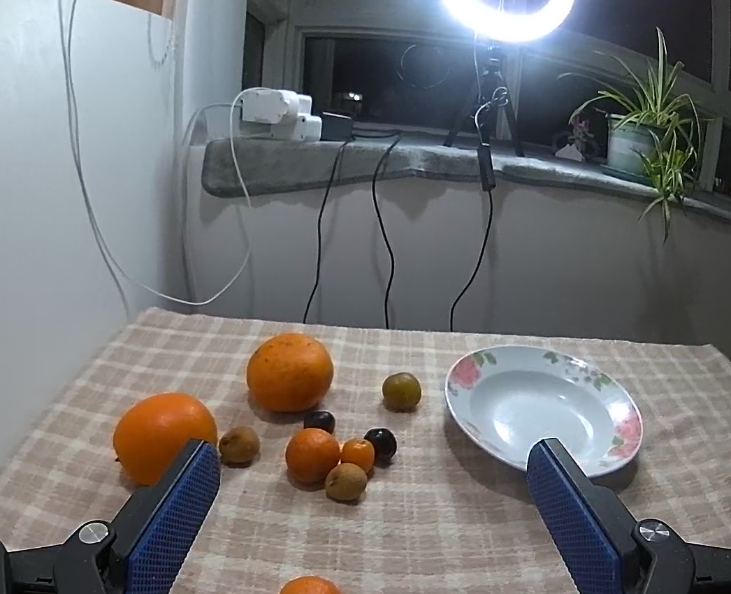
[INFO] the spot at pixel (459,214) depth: 62 centimeters
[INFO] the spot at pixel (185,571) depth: 20 centimeters
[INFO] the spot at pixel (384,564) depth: 22 centimeters
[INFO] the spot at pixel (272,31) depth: 111 centimeters
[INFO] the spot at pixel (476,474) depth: 29 centimeters
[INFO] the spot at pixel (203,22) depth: 56 centimeters
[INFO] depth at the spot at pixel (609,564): 6 centimeters
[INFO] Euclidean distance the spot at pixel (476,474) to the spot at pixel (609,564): 25 centimeters
